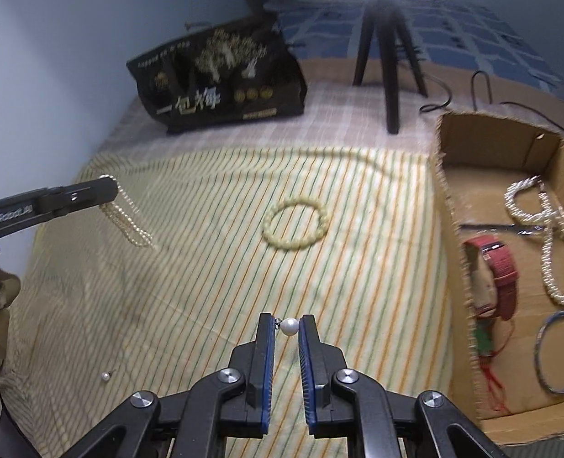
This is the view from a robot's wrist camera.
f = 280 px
Operator: Any idea how far the surface at (254, 382) is from the surface at (356, 334) in centimeters?
Robot: about 13.8 centimeters
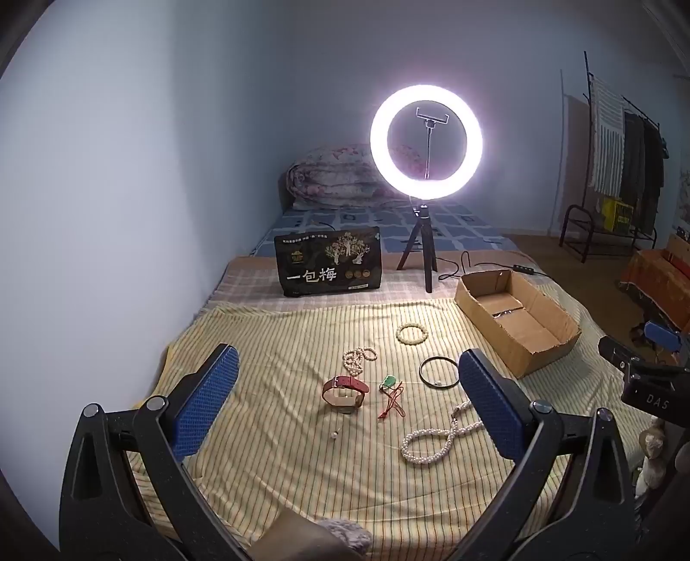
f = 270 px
Operator: Any idea how far the surface at (457, 268) is from the surface at (561, 327) in centimeters?
Robot: about 35.5 centimeters
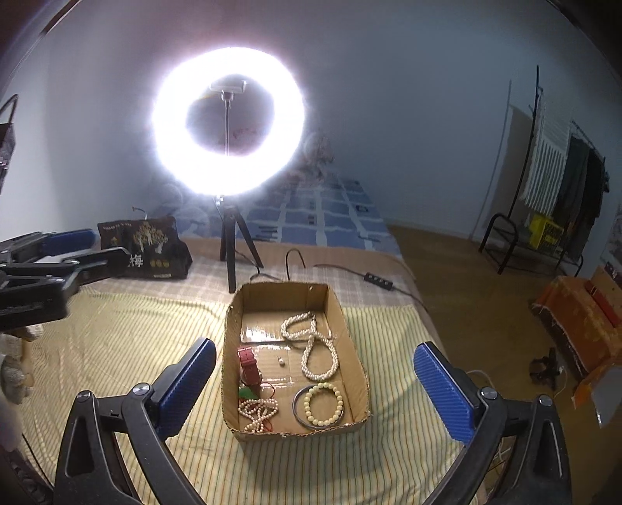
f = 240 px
Operator: Any idea how far the surface at (494, 250) is from the surface at (176, 336) in centimeters?
Robot: about 230.0 centimeters
